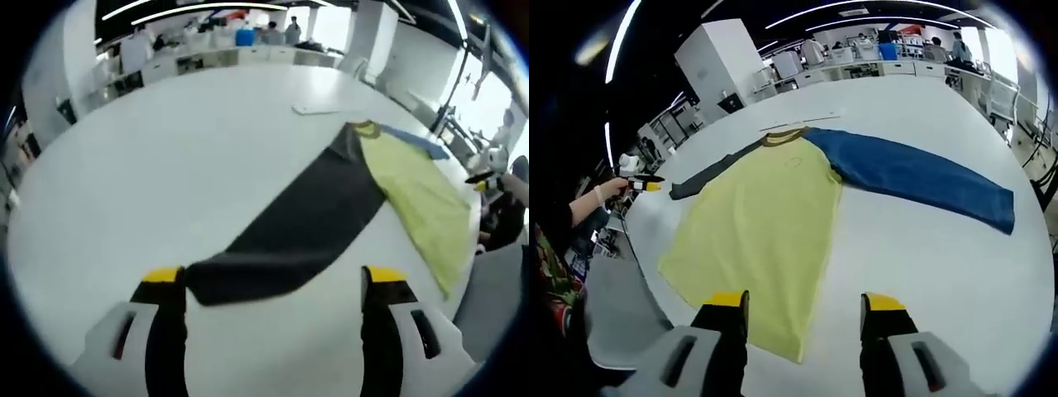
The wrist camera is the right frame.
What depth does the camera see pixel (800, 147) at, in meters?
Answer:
0.345 meters
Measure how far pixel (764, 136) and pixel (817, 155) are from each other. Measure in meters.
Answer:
0.264 meters
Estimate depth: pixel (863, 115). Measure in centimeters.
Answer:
36.8 centimeters
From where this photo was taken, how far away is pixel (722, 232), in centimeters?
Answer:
26.6 centimeters
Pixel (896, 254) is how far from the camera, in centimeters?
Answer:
15.4 centimeters
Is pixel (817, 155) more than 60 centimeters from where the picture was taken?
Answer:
No
